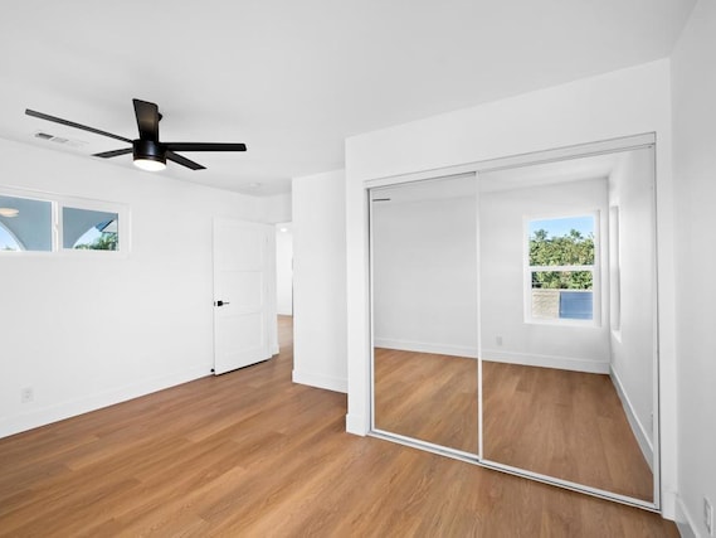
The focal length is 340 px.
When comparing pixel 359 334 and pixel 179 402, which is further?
pixel 179 402

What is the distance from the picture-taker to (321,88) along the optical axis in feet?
7.69

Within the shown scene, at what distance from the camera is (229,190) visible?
5.07 m

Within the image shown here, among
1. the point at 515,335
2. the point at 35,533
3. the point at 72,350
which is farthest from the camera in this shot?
the point at 72,350

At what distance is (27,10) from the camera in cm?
152

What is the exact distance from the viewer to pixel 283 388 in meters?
4.22

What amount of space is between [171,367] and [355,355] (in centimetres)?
265

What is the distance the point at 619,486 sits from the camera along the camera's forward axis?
7.37 ft

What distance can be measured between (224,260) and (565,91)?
4.30 metres

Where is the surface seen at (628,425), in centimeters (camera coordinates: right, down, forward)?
(197, 114, 263)

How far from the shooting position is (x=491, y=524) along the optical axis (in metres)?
1.98

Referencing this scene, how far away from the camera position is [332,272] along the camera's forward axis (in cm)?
423

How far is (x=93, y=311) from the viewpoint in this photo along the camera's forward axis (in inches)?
139

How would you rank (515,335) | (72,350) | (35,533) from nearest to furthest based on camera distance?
(35,533)
(515,335)
(72,350)

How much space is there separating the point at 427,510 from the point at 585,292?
177 centimetres

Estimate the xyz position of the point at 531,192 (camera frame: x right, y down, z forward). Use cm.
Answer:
(125, -56, 257)

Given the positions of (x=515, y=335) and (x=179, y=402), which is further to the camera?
(x=179, y=402)

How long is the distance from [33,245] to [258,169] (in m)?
2.34

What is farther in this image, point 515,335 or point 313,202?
point 313,202

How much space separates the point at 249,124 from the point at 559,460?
11.4 ft

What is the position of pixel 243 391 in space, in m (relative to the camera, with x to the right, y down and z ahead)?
(-1.40, 1.48, 4.12)

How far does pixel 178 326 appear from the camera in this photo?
172 inches

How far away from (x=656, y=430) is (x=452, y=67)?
248 centimetres
